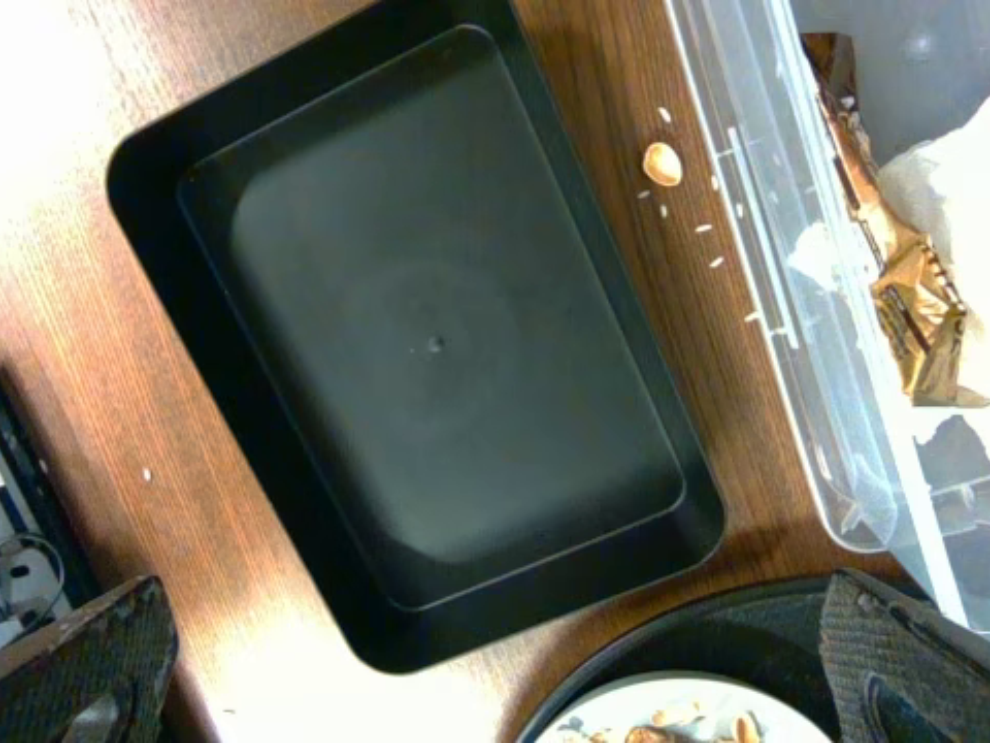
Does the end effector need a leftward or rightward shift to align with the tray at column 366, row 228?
left
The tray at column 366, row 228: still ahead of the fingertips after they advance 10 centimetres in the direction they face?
yes
